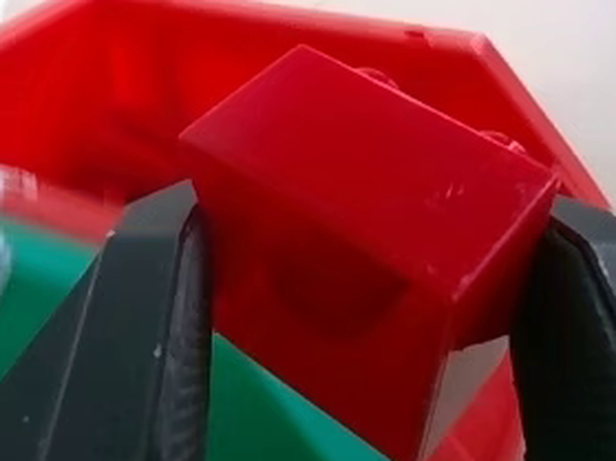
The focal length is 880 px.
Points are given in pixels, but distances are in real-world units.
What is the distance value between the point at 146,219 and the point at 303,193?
0.016 m

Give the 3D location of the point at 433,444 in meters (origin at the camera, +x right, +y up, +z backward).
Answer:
(0.014, -0.024, -0.099)

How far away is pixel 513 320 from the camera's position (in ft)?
0.307

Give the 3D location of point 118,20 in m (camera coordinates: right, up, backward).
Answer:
(-0.067, 0.074, -0.302)

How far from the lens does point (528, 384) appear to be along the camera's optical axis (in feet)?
0.298

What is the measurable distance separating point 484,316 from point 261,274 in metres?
0.025

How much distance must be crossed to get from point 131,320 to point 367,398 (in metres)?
0.033

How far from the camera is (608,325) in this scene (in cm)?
7.2

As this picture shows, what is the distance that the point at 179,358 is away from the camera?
7.5 centimetres

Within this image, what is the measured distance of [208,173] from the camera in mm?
93

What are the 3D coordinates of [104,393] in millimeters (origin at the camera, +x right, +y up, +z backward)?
(-15, -12, -66)

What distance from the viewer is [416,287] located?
0.262 feet

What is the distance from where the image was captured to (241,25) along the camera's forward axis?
0.283 metres

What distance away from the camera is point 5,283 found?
171mm

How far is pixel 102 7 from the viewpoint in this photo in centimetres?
30.1

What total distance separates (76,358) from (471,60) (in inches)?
7.93

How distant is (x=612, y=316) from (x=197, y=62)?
9.61 inches

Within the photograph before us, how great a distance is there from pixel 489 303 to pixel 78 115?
24.0cm
